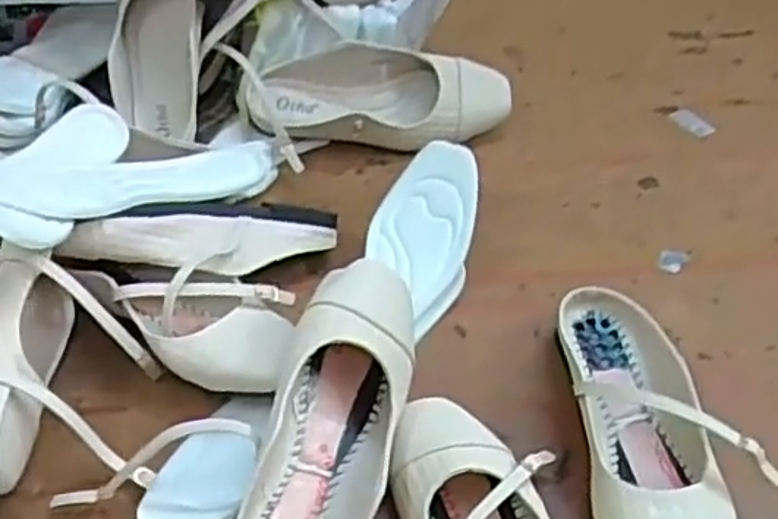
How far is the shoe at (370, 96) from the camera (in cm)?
77.2
